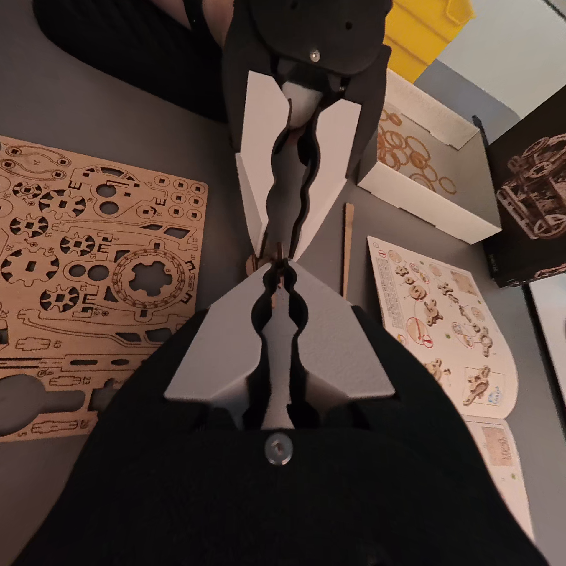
Prompt: What distance is the spot at (24, 369) from the camera at, in cm?
Response: 11.4

Prompt: How much deeper does the spot at (517, 68) sit in the image than the spot at (364, 358), in cm?
Response: 198.6

Prompt: Report the depth value at the spot at (191, 85). (in cm)
Response: 20.0

Prompt: i need the depth for the spot at (506, 436)
(in cm)
Response: 20.4

Prompt: In terms of depth, which comes first from the camera: the spot at (468, 256) or the spot at (103, 164)?
Response: spot at (103, 164)

